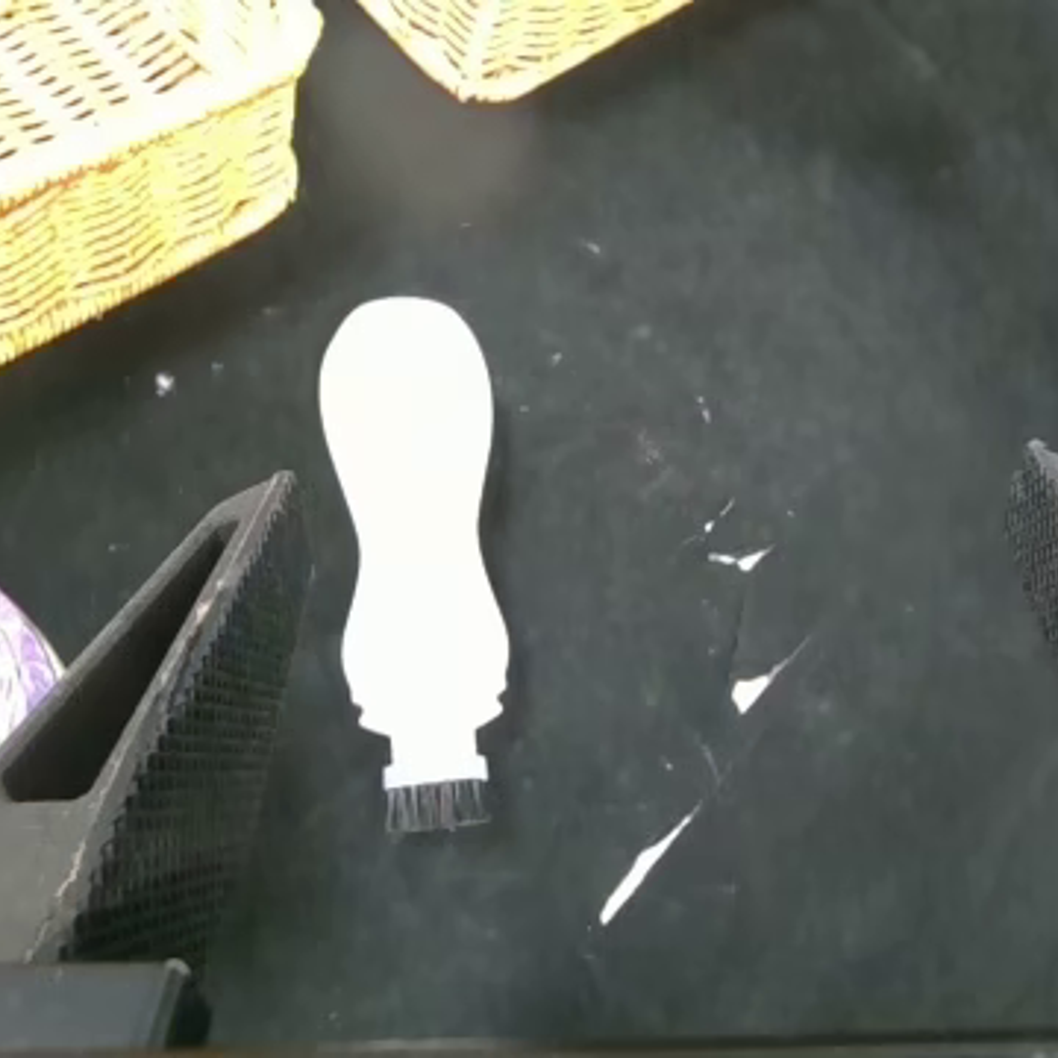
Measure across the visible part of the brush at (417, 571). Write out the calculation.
Physical span: about 14.9 cm
Endpoints: (398, 297), (435, 831)
Span in pixels = sqrt((435 - 398)^2 + (831 - 297)^2) = 535 px
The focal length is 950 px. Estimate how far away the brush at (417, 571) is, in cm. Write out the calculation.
Depth = focal length * physical span / span in pixels = 950 * 14.9 / 535 = 26.5 cm
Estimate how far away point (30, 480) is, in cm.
25.3
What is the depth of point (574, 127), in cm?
35.8
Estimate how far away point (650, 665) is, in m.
0.286
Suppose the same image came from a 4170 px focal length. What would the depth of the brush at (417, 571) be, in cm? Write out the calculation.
Depth = focal length * physical span / span in pixels = 4170 * 14.9 / 535 = 116.1 cm
